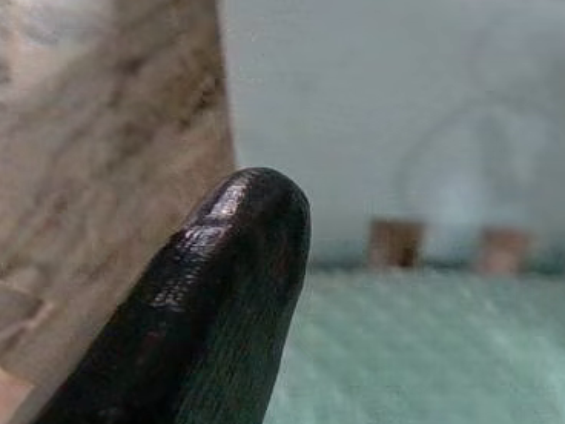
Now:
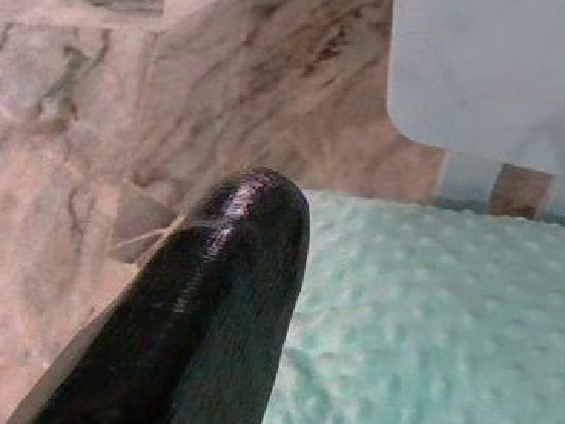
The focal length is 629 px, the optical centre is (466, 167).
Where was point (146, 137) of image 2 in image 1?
[2, 220]
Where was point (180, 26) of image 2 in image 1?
[32, 94]
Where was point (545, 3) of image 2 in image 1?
[386, 58]
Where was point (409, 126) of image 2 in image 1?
hidden
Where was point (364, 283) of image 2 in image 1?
hidden
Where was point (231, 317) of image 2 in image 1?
on the gripper
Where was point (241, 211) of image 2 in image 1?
on the gripper
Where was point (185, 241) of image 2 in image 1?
on the gripper
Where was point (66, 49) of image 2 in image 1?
out of view
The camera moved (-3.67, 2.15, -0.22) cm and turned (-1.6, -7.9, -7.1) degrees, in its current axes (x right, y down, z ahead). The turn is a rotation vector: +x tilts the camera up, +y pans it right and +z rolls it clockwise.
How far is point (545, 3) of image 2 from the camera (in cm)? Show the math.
Same point in image 1: (386, 58)
Lens distortion: small
Corrected for the turn = (386, 58) rotated by (1.6, 7.9, 7.1) degrees = (488, 37)
Shift in x = 488 - 545 = -57 px
Pixels from centre = 488 - 466 = 22 px
Depth = (focal length * move right - pixels from centre * move ahead) / shift = (629 * (-3.67) - 22 * (-0.22)) / (-57) = (-2308.43 - (-4.84)) / (-57) = -2303.59 / (-57) = 40.4 cm
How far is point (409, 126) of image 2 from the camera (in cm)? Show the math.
Same point in image 1: hidden, so can't triangulate
Depth: about 46.0 cm
